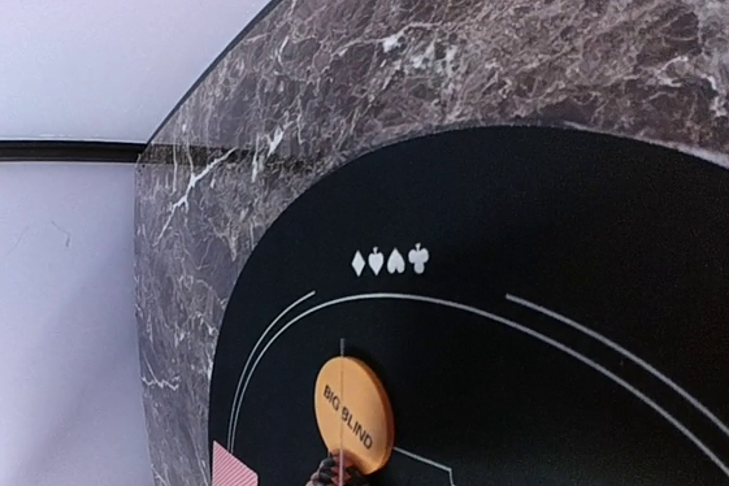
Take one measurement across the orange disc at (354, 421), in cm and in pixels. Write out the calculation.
True size ≈ 4.7 cm
Edges: (342, 357), (365, 473)
Size in the image = √((365 - 342)² + (473 - 357)²) = 118 px
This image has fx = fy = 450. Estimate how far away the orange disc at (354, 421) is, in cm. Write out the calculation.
Depth = focal length · true size / size in the image = 450 · 4.7 / 118 = 17.9 cm
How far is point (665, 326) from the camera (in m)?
0.078
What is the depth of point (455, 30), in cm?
12.3
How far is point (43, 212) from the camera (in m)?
0.608
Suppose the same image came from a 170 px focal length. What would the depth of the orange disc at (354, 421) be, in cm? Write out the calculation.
Depth = focal length · true size / size in the image = 170 · 4.7 / 118 = 6.8 cm
